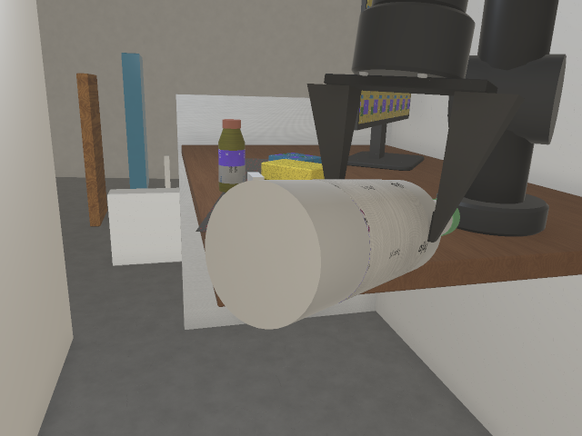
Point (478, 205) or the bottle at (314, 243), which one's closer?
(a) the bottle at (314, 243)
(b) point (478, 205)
a
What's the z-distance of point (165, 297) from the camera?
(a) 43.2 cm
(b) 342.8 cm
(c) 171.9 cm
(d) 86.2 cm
c
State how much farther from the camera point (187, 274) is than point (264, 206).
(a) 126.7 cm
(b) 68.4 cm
a
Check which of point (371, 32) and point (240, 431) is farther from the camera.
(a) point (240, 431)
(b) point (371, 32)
a
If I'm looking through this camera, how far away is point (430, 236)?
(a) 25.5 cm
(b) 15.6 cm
a
